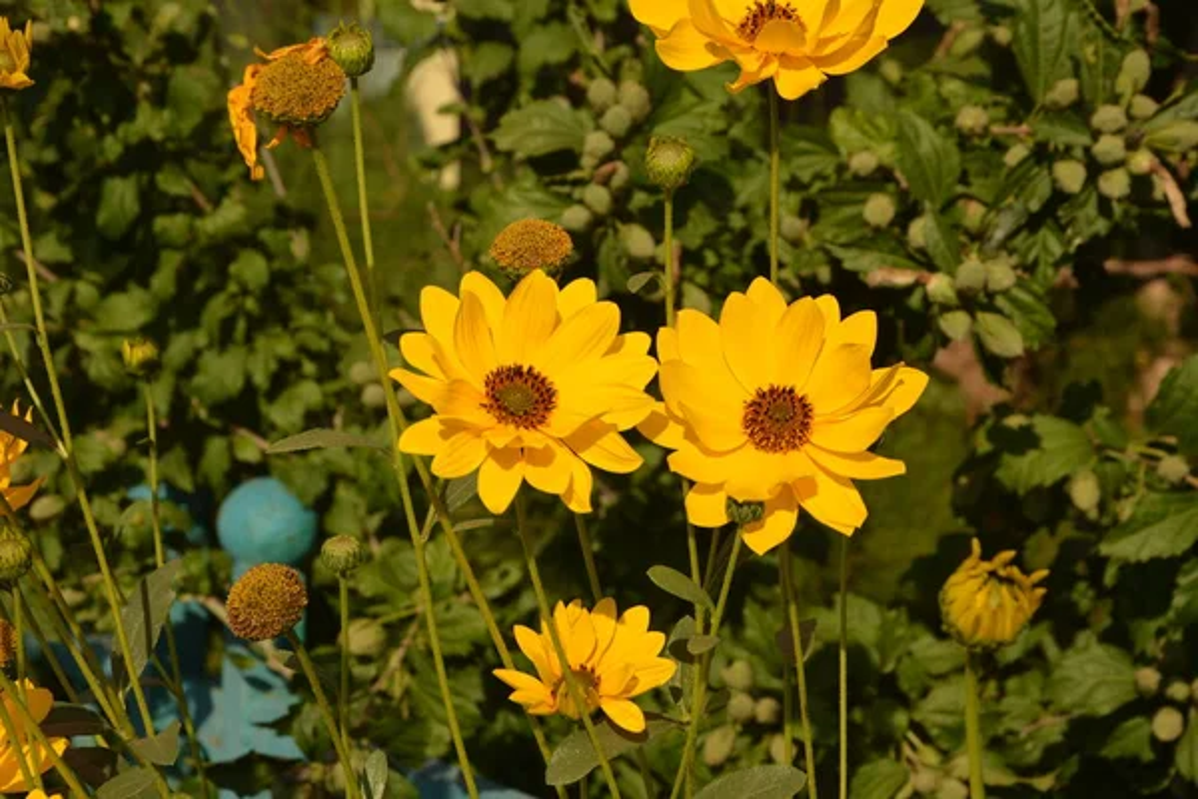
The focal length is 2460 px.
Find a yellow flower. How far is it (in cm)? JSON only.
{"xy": [777, 410], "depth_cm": 63.9}
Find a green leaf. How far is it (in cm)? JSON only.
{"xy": [609, 742], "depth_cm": 67.0}
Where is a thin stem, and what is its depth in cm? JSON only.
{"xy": [773, 182], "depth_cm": 64.8}
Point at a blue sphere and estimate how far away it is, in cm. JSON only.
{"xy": [264, 524], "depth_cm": 111.4}
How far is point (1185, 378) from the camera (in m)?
0.95
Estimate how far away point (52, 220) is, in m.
1.17
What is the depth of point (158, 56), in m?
1.14
